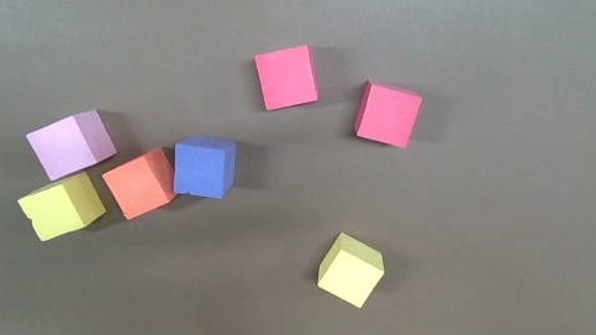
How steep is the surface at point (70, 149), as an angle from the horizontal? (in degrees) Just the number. 2
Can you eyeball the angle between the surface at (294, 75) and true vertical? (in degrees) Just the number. 87
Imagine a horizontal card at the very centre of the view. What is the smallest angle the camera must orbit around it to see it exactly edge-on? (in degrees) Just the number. 75
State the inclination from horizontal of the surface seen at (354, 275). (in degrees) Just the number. 2
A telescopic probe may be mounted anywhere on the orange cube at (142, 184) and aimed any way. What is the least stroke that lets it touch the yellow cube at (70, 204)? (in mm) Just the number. 45
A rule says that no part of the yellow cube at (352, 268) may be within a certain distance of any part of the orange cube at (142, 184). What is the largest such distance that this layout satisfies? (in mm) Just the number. 198
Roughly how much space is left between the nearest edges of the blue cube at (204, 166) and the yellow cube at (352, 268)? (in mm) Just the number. 145
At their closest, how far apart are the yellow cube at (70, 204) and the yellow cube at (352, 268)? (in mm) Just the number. 288
